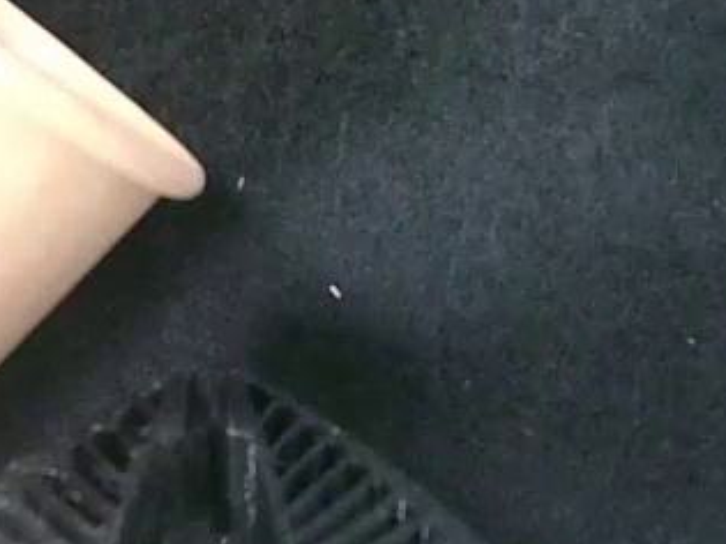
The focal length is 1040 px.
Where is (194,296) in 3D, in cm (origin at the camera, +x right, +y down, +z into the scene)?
(-2.4, 0.3, 14.7)

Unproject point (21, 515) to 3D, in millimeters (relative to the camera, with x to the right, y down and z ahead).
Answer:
(-34, 24, 103)

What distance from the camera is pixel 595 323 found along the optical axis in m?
0.148

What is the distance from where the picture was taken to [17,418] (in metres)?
0.144

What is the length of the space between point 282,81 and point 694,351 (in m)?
0.070

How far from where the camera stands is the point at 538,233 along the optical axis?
149 millimetres

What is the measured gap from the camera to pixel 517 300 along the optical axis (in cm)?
14.8

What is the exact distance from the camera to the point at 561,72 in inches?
5.94

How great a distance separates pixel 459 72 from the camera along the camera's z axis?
150mm

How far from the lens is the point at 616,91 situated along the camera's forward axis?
151mm

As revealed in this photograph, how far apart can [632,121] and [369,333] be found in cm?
4.8

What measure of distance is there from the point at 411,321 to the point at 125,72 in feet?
0.179

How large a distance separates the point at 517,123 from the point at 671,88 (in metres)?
0.022

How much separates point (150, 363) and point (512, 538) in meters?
0.056

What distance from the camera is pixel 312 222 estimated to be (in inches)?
5.83

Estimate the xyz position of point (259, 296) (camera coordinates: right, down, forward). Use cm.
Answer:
(-1.5, 0.3, 14.7)

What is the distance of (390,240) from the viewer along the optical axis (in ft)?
0.486
